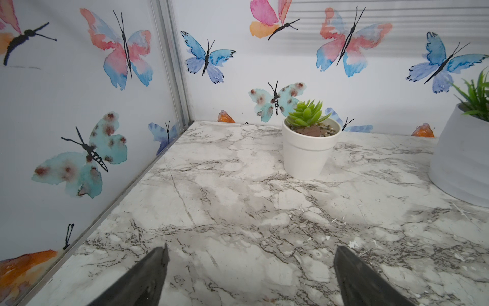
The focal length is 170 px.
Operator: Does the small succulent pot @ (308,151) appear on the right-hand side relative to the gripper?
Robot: Yes.
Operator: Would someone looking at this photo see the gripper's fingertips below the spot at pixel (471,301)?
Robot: No.
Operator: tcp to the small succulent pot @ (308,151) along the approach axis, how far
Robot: Close to 17.7 centimeters.
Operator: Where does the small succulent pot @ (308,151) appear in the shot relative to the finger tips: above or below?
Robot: In the shot, the small succulent pot @ (308,151) is above the finger tips.
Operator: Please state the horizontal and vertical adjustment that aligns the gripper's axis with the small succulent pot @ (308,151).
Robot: Shift 9.5 centimeters to the right and 2.5 centimeters down.
